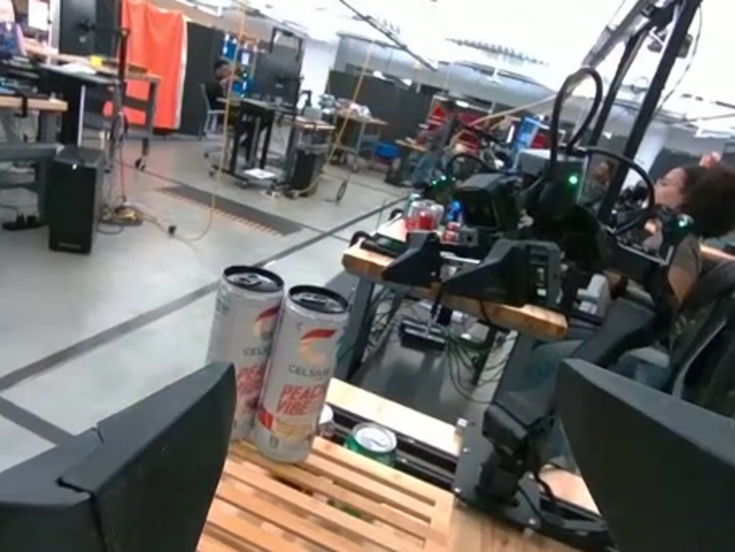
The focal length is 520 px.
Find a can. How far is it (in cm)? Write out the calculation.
Position in the image: (247, 305)
Edge pixels: (208, 345), (268, 359)
Size in the image = sqrt((268 - 208)^2 + (359 - 345)^2) = 62 px
Physical size: about 5.4 cm
Distance from the camera = focal length * physical size / size in the image = 520 * 5.4 / 62 = 45.3 cm
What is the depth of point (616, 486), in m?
0.087
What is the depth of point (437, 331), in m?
2.954
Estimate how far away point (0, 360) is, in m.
2.113
